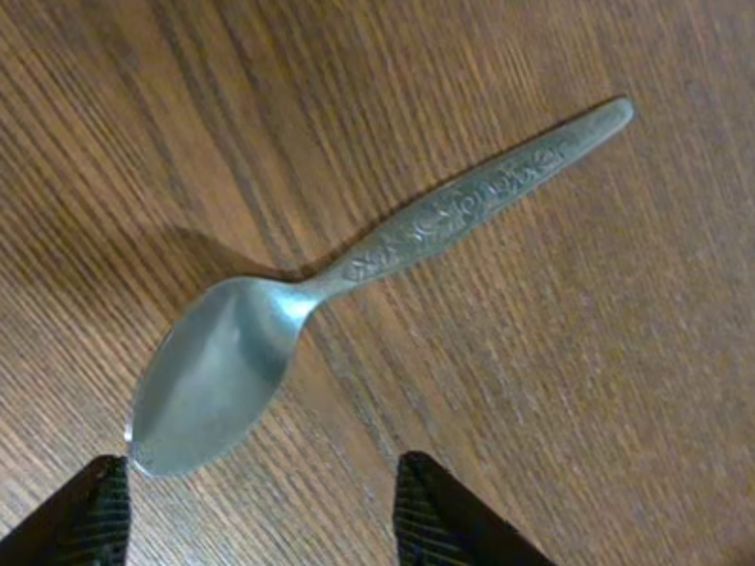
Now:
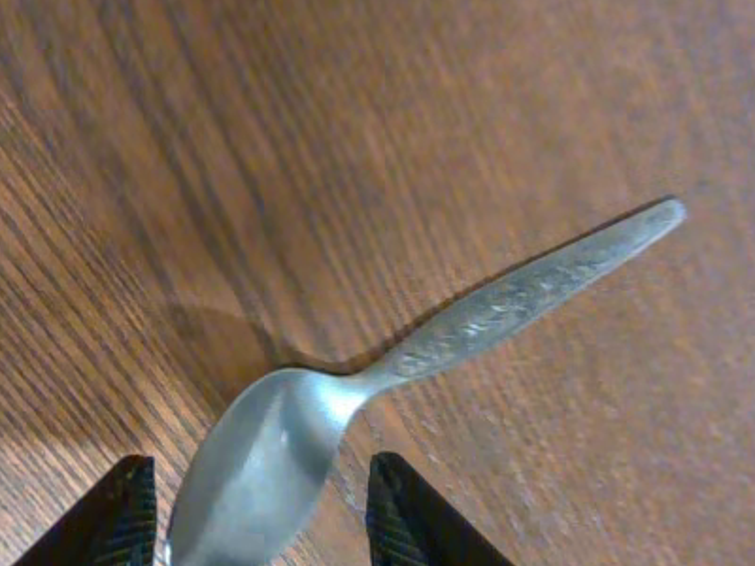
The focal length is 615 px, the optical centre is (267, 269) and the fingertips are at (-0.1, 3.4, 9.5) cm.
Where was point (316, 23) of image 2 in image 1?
out of view
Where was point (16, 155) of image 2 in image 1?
[26, 30]
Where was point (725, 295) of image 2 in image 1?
[703, 195]
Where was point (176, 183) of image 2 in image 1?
[176, 62]
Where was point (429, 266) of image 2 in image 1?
[415, 152]
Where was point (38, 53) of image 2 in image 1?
out of view
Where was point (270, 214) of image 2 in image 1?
[265, 94]
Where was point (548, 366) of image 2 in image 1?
[526, 253]
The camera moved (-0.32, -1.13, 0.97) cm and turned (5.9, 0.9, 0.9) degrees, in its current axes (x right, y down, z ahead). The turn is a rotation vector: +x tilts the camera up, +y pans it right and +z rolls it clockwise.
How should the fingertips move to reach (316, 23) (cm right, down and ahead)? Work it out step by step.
In image 1: out of view, so can't triangulate
Estimated depth ~ 11.1 cm
Right of the camera = (x - centre x) * depth / focal length = (316 - 267) * 11.1 / 615 = 0.9 cm
Down from the camera = (y - centre y) * depth / focal length = (23 - 269) * 11.1 / 615 = -4.4 cm
Offset = (right, down, depth) - fingertips = (0.9, -4.4, 11.1) - (-0.1, 3.4, 9.5) = (1.0, -7.8, 1.6) cm
If I closed now, would that point be between the fingertips? no
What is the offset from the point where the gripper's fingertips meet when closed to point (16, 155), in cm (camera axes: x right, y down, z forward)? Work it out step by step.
In image 1: (26, 30)
Lens distortion: small
Without the rotation = (26, 30) rotated by (-5.9, -0.9, -0.9) degrees = (20, 103)
Parallax in y = 103 - 155 = -52 px
Pixels from centre = 103 - 269 = -166 px
Depth = (focal length * move down - pixels from centre * move ahead) / parallax = (615 * (-1.13) - (-166) * 0.97) / (-52) = (-694.95 - (-161.02)) / (-52) = -533.93 / (-52) = 10.3 cm
Right of the camera = (x - centre x) * depth / focal length = (16 - 267) * 10.3 / 615 = -4.2 cm
Down from the camera = (y - centre y) * depth / focal length = (155 - 269) * 10.3 / 615 = -1.9 cm
Offset = (right, down, depth) - fingertips = (-4.2, -1.9, 10.3) - (-0.1, 3.4, 9.5) = (-4.1, -5.3, 0.8) cm
If I closed now, would that point be between the fingertips? no
